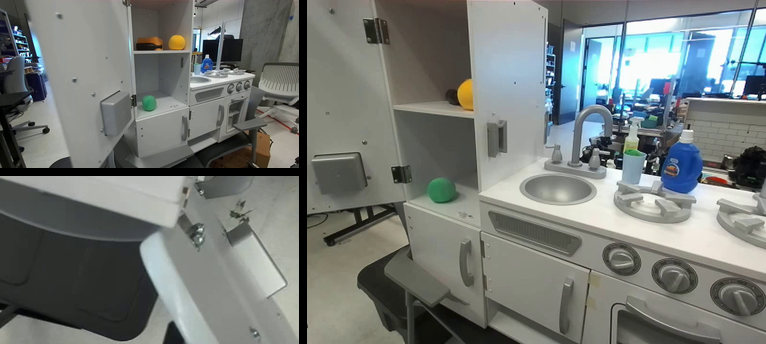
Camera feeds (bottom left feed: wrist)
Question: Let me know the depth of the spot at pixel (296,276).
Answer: 141.7 cm

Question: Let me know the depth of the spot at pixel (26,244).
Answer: 136.8 cm

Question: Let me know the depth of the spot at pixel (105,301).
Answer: 135.2 cm

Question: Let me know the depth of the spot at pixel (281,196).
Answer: 137.2 cm

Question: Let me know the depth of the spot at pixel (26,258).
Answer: 137.8 cm

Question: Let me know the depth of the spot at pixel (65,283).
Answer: 136.7 cm

